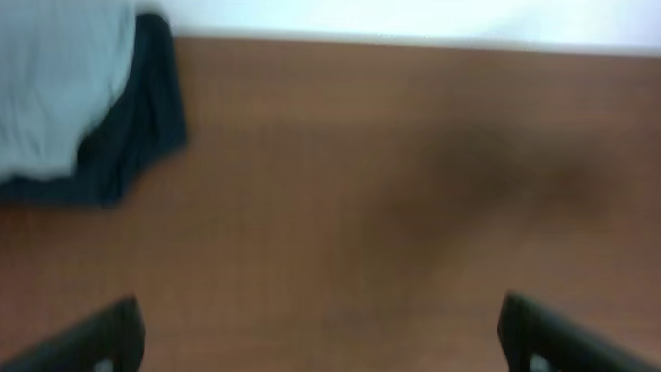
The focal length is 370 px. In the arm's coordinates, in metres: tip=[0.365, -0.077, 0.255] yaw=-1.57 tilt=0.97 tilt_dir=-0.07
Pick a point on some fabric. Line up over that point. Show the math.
Fabric: pixel (138, 133)
Where the gripper would land: (295, 366)
Gap right in the picture ≈ -0.177 m
Gap up in the picture ≈ 0.219 m
Picture right, in the arm's axes = (cos(yaw), sin(yaw)) = (cos(-1.57), sin(-1.57)) = (0.001, -1.000)
Picture up, in the arm's axes = (-sin(yaw), cos(yaw)) = (1.000, 0.001)
Move = gap right · picture right + gap up · picture up = -0.177 · (0.001, -1.000) + 0.219 · (1.000, 0.001) = (0.219, 0.177) m
New position = tip + move = (0.365, -0.077) + (0.219, 0.177) = (0.584, 0.100) m
Length of the move = √(0.219² + 0.177²) = 0.282 m
Already lined up (within 0.02 m)? 0.282 ≥ 0.02, so no
